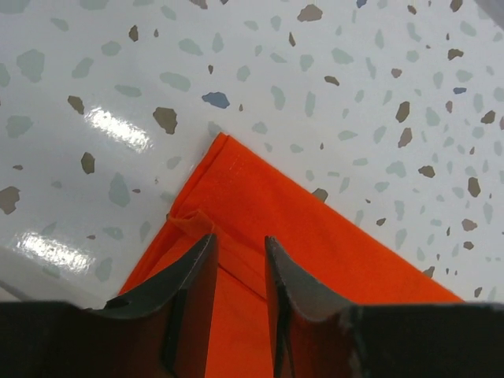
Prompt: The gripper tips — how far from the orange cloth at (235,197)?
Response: 77mm

